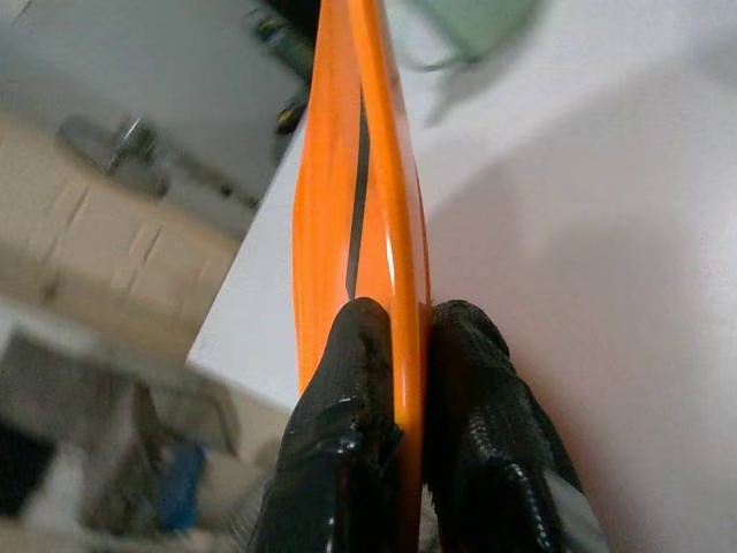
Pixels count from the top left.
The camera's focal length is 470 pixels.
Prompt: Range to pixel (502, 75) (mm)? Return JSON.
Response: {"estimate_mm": 272}

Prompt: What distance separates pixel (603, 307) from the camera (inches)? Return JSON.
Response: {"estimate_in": 6.3}

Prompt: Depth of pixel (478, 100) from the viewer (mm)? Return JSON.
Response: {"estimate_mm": 280}

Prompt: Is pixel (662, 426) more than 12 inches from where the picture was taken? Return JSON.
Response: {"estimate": false}

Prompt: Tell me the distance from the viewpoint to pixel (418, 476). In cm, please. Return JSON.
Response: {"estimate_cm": 6.6}

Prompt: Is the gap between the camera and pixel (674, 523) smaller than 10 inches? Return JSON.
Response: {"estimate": true}

